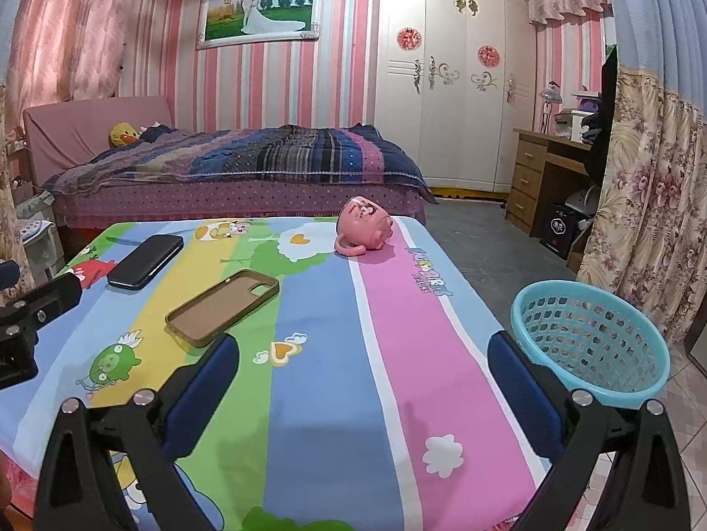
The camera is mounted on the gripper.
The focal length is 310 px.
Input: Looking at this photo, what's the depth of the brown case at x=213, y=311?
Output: 13.0 in
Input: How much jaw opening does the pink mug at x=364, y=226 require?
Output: 3.5 in
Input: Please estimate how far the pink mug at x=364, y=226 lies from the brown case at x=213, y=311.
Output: 10.2 in
